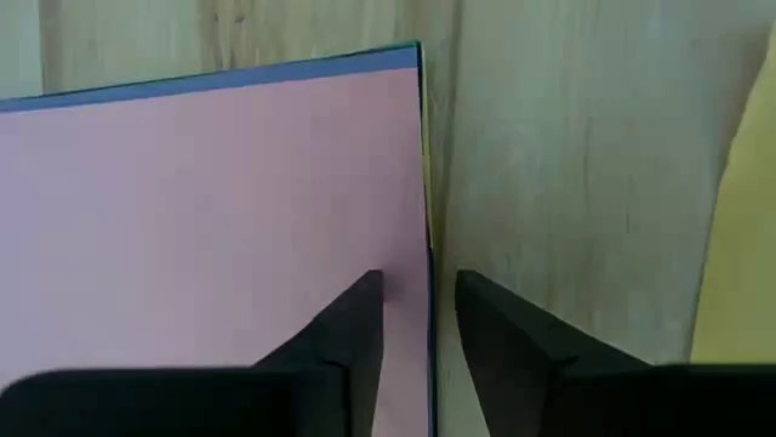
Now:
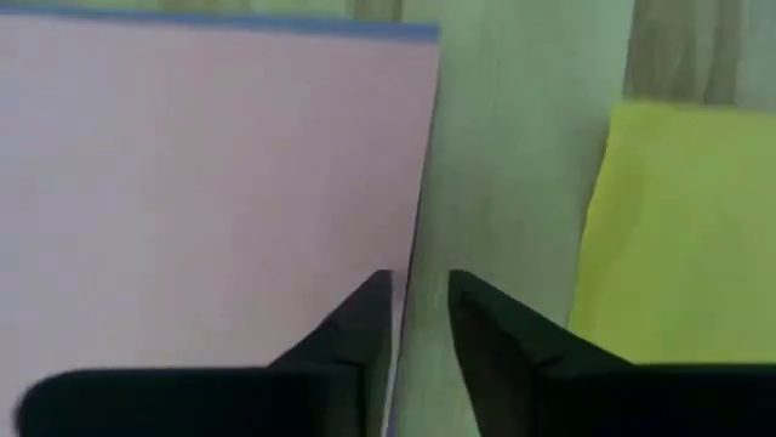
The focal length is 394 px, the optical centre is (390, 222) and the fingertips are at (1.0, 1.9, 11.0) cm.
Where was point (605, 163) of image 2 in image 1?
[755, 93]
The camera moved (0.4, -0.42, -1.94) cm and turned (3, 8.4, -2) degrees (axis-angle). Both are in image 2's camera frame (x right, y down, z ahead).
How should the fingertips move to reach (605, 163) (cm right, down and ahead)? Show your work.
In image 1: (755, 93)
Lens distortion: small
Without the rotation = (755, 93) rotated by (-3, -8.4, 2) degrees = (659, 139)
Parallax in x = 659 - 605 = 54 px
Pixels from centre = 659 - 390 = 269 px
Depth = (focal length · move right - pixels from centre · move ahead) / parallax = (394 · 0.4 - 269 · (-1.94)) / 54 = (157.6 - (-521.86)) / 54 = 679.46 / 54 = 12.6 cm
Right of the camera = (x - centre x) · depth / focal length = (605 - 390) · 12.6 / 394 = 6.9 cm
Down from the camera = (y - centre y) · depth / focal length = (163 - 222) · 12.6 / 394 = -1.9 cm
Offset = (right, down, depth) - fingertips = (6.9, -1.9, 12.6) - (1.0, 1.9, 11.0) = (5.9, -3.8, 1.6) cm
Is that point where the fingertips would close? no
